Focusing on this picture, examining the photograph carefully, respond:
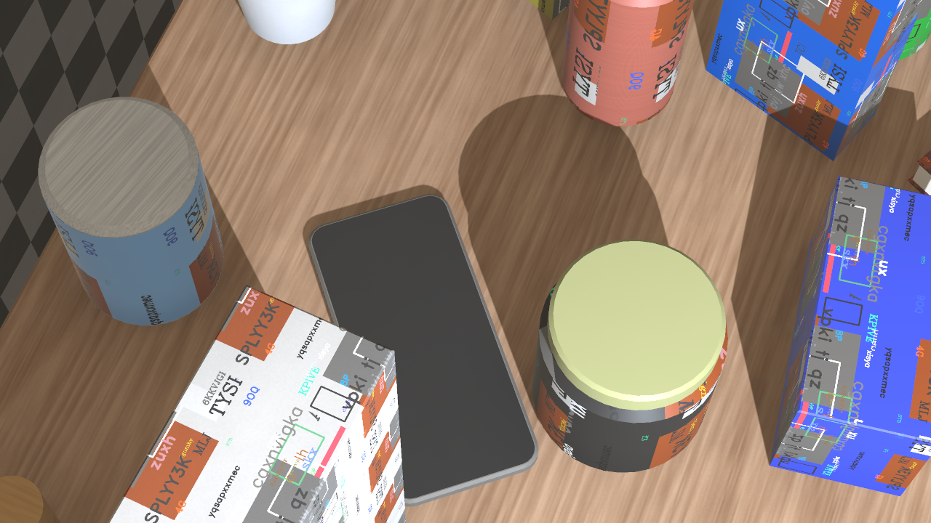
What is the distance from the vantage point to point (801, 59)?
89.3 cm

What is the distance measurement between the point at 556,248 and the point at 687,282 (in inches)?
5.00

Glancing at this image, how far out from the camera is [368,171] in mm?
937

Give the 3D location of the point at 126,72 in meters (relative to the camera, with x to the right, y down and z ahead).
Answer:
(-0.322, -0.180, 1.676)

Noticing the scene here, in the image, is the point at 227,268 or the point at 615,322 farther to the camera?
the point at 227,268

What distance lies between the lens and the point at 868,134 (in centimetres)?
95.0

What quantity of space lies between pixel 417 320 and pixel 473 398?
5.0cm

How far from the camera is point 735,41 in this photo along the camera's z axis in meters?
0.923

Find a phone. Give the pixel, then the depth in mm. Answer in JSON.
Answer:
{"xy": [435, 339], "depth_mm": 887}

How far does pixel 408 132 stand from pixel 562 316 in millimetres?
192

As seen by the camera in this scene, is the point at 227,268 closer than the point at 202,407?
No

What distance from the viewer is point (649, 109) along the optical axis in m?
0.934

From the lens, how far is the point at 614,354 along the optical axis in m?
0.789

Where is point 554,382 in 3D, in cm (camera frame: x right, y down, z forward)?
(4.1, 5.5, 80.7)

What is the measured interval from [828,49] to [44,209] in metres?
0.922

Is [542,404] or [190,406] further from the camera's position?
[542,404]

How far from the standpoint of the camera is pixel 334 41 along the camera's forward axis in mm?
971

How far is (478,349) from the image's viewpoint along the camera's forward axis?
884 mm
